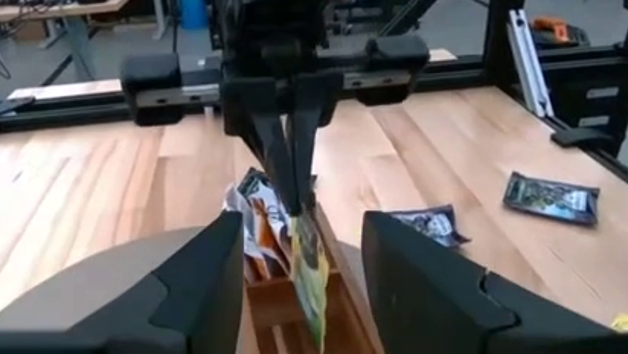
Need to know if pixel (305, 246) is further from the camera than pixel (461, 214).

No

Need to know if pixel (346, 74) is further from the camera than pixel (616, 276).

No

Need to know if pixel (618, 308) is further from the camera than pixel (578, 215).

No

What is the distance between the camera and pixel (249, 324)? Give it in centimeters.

29.7 centimetres

